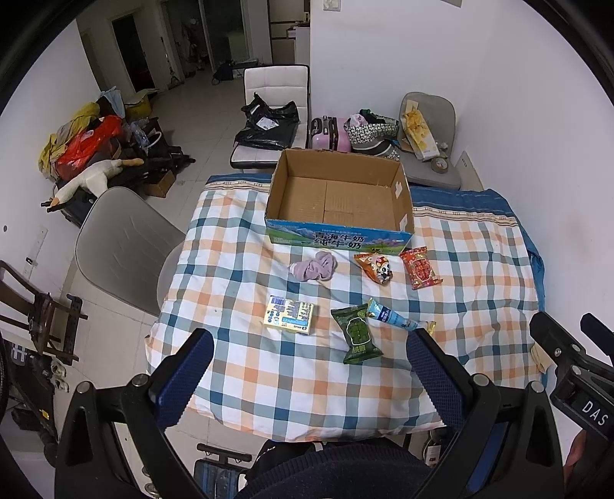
1. How far is the empty cardboard box located at (340,200) beyond the red packet located at (420,267) as seen from the camera?
a) 5.4 cm
b) 11.3 cm
c) 2.6 cm
b
2. How far away does point (334,182) sit from the point where this was shot?
a) 6.7 cm
b) 67.0 cm
c) 14.4 cm
d) 31.1 cm
b
3. How distant is the pink suitcase located at (329,132) from the small yellow box located at (290,315)?
a) 162.3 cm
b) 110.5 cm
b
4. Quick one: point (168,107) nearer the lens than the blue tube located at (393,316)?
a) Yes
b) No
b
5. Quick one: depth of the panda snack bag located at (374,266)?
a) 110.2 cm
b) 50.4 cm
c) 240.8 cm
b
